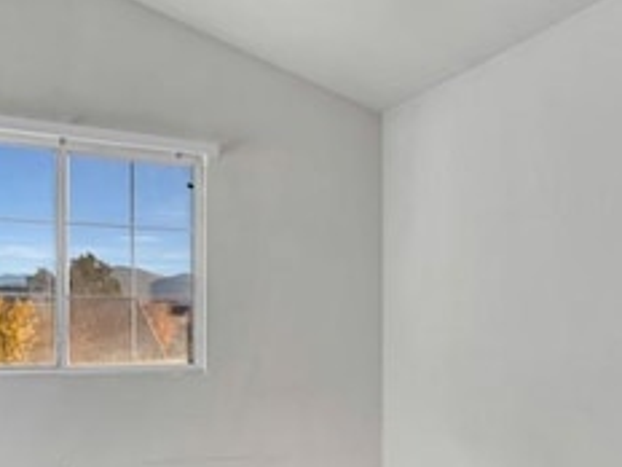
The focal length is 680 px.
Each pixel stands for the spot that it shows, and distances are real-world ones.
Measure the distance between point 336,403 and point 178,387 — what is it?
3.23 ft

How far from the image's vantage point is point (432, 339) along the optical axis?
3.79 metres

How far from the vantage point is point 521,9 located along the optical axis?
10.2 feet

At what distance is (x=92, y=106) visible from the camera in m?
3.60

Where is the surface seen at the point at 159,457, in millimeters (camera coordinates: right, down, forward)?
(-816, 1213, 3489)

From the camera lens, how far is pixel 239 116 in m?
3.98

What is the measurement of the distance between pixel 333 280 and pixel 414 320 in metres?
0.54

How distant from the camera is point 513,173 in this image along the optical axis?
3347mm

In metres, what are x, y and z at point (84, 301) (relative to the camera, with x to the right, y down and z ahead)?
(-1.19, 0.38, 3.49)

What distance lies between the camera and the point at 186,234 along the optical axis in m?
3.81

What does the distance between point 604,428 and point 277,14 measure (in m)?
2.49

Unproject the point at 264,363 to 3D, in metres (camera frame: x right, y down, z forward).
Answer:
(-0.28, 0.77, 3.84)

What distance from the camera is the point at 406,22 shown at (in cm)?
342

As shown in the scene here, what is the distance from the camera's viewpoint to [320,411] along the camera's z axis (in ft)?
13.0

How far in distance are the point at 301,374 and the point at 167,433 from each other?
0.86 metres

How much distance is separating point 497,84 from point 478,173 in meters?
0.43

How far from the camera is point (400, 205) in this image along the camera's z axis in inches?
164

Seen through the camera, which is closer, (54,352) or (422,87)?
(54,352)

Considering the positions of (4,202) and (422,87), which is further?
(422,87)

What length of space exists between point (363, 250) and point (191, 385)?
4.43ft
